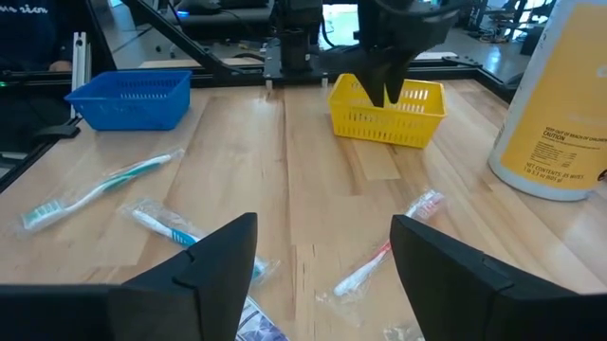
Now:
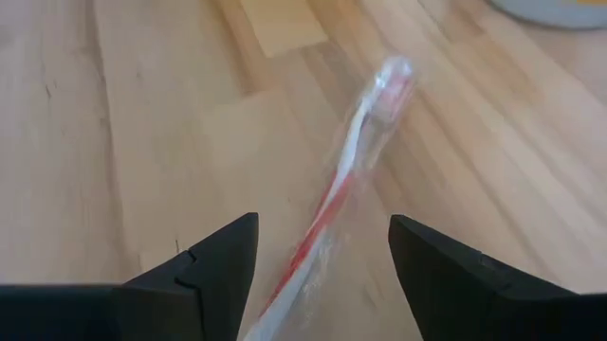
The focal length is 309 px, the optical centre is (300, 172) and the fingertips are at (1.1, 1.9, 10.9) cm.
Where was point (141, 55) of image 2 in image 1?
[306, 168]
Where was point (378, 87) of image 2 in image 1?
[422, 202]
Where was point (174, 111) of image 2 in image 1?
[318, 194]
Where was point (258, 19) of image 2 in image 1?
[365, 163]
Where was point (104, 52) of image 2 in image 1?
[288, 162]
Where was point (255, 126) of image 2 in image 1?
[356, 208]
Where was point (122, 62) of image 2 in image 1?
[297, 168]
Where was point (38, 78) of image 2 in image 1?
[259, 168]
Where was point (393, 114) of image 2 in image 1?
[428, 215]
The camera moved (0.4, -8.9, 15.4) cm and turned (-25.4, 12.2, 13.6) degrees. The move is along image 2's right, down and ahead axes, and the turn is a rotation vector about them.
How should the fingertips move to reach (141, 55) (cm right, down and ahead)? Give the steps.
Same point in image 1: (306, 168)
Lens distortion: small
Corrected for the turn = (306, 168) rotated by (25.4, -12.2, -13.6) degrees = (216, 27)
Parallax in x = 216 - 141 = 75 px
Pixels from centre = 216 - 300 = -84 px
Depth = (focal length · move right - pixels from centre · move ahead) / parallax = (309 · 0.4 - (-84) · 15.4) / 75 = (123.6 - (-1293.6)) / 75 = 1417.2 / 75 = 18.9 cm
Right of the camera ≈ -9.9 cm
Down from the camera ≈ -7.2 cm
Offset = (right, down, depth) - fingertips = (-9.9, -7.2, 18.9) - (1.1, 1.9, 10.9) = (-11.0, -9.1, 8.0) cm
If I closed now, would that point be between the fingertips? no
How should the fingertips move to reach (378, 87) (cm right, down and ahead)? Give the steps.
Same point in image 1: (422, 202)
Lens distortion: small
Corrected for the turn = (422, 202) rotated by (25.4, -12.2, -13.6) degrees = (344, 41)
Parallax in y = 41 - 87 = -46 px
Pixels from centre = 41 - 172 = -131 px
Depth = (focal length · move down - pixels from centre · move ahead) / parallax = (309 · (-8.9) - (-131) · 15.4) / (-46) = (-2750.1 - (-2017.4)) / (-46) = -732.7 / (-46) = 15.9 cm
Right of the camera = (x - centre x) · depth / focal length = (378 - 300) · 15.9 / 309 = 4.0 cm
Down from the camera = (y - centre y) · depth / focal length = (87 - 172) · 15.9 / 309 = -4.4 cm
Offset = (right, down, depth) - fingertips = (4.0, -4.4, 15.9) - (1.1, 1.9, 10.9) = (2.9, -6.3, 5.0) cm
If I closed now, would that point be between the fingertips? no
